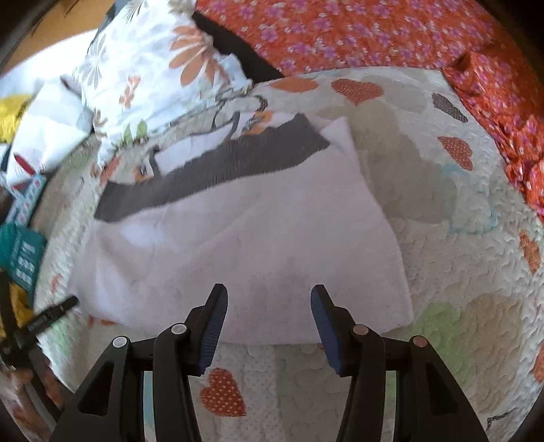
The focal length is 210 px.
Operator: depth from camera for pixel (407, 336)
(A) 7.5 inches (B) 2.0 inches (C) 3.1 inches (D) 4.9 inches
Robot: (D) 4.9 inches
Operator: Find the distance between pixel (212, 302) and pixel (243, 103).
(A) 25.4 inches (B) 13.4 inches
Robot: (B) 13.4 inches
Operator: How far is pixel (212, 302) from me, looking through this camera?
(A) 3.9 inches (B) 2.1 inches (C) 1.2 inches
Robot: (A) 3.9 inches
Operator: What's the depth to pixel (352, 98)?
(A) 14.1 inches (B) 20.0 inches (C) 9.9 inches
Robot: (C) 9.9 inches
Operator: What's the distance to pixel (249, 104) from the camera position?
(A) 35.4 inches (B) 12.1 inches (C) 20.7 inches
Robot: (B) 12.1 inches
